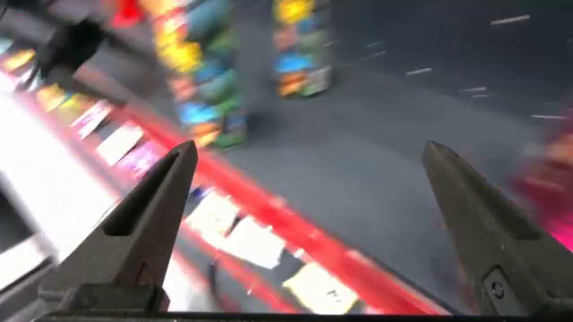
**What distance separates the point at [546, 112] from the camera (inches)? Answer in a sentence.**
Along the camera's viewing axis, the point at [546, 112] is 14.7 in out.

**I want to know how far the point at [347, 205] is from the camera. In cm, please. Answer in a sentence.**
The point at [347, 205] is at a depth of 30.2 cm.

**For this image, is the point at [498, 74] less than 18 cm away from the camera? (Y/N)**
N.

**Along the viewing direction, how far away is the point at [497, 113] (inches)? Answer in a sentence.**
The camera sees the point at [497, 113] at a depth of 16.1 in.

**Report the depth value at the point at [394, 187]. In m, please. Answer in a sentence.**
The camera is separated from the point at [394, 187] by 0.319 m.

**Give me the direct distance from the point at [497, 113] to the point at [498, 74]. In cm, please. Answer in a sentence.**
In the real scene, the point at [497, 113] and the point at [498, 74] are separated by 5.7 cm, point to point.

